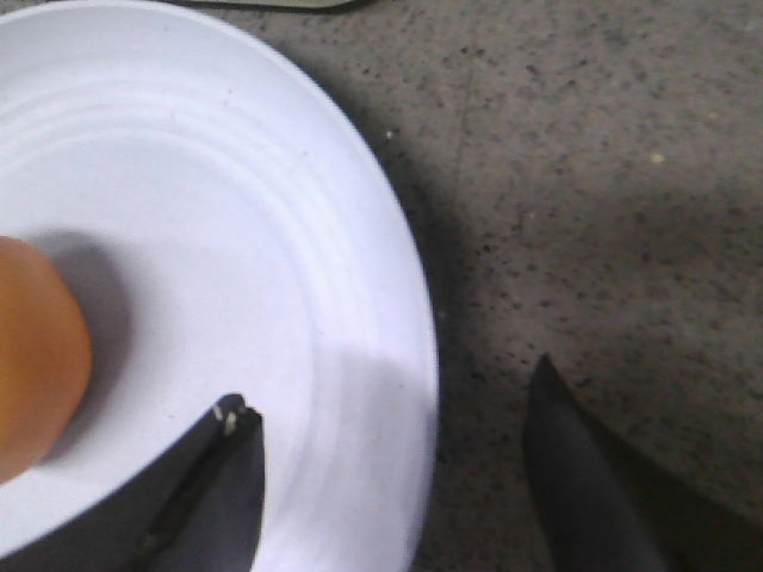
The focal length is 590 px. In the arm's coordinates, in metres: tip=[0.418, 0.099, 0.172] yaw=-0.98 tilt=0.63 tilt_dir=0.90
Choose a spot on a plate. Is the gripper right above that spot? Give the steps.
Plate: at (218, 219)
Going straight down, the gripper lands at: (413, 429)
Offset right in the picture ≈ -0.065 m
Offset up in the picture ≈ 0.064 m
Picture right, in the arm's axes = (cos(yaw), sin(yaw)) = (cos(-0.98), sin(-0.98)) = (0.557, -0.830)
Picture up, in the arm's axes = (-sin(yaw), cos(yaw)) = (0.830, 0.557)
Move = offset right × picture right + offset up × picture up = -0.065 × (0.557, -0.830) + 0.064 × (0.830, 0.557) = (0.017, 0.090) m
New position = tip + move = (0.418, 0.099) + (0.017, 0.090) = (0.435, 0.189) m
Length of the move = √(0.017² + 0.090²) = 0.092 m
Lined up (within 0.02 m)? 0.092 ≥ 0.02, so no
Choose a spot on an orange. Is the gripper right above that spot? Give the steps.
Orange: at (45, 354)
Going straight down, the gripper lands at: (413, 429)
Offset right in the picture ≈ -0.095 m
Offset up in the picture ≈ 0.020 m
Picture right, in the arm's axes = (cos(yaw), sin(yaw)) = (cos(-0.98), sin(-0.98)) = (0.557, -0.830)
Picture up, in the arm's axes = (-sin(yaw), cos(yaw)) = (0.830, 0.557)
Move = offset right × picture right + offset up × picture up = -0.095 × (0.557, -0.830) + 0.020 × (0.830, 0.557) = (-0.036, 0.090) m
New position = tip + move = (0.418, 0.099) + (-0.036, 0.090) = (0.382, 0.189) m
Length of the move = √((-0.036)² + 0.090²) = 0.097 m
Lined up (within 0.02 m)? 0.097 ≥ 0.02, so no
